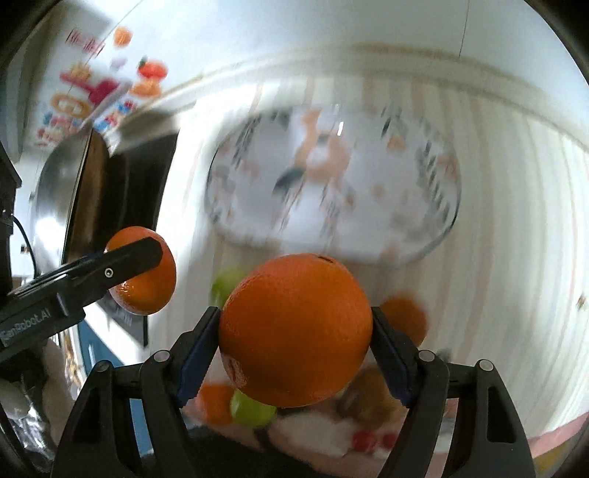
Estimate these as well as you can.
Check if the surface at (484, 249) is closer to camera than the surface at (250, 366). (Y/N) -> N
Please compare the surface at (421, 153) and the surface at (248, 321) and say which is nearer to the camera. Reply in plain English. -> Should be the surface at (248, 321).
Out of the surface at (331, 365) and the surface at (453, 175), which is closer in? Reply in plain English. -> The nearer one is the surface at (331, 365).
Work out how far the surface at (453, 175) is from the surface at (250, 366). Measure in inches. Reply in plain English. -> My estimate is 8.6 in.
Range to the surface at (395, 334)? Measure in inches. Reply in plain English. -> That's 3.4 in.
